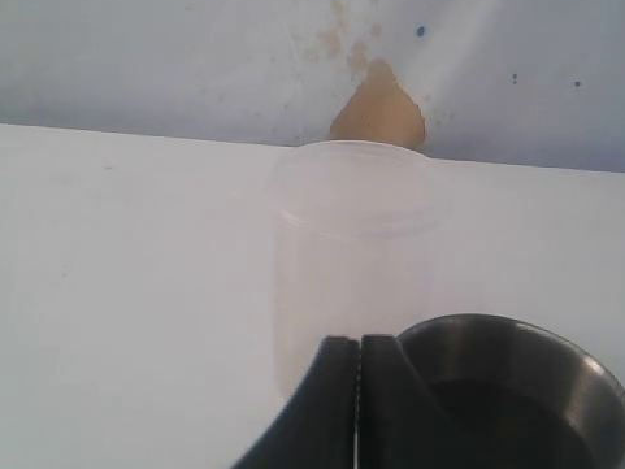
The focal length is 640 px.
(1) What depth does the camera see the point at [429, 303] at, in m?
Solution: 0.465 meters
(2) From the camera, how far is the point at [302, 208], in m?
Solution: 0.304 meters
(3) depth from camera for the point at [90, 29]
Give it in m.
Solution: 0.721 meters
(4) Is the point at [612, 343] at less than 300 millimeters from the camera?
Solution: nope
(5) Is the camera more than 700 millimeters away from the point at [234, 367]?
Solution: nope
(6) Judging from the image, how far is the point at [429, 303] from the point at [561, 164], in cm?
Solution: 38.4 centimeters
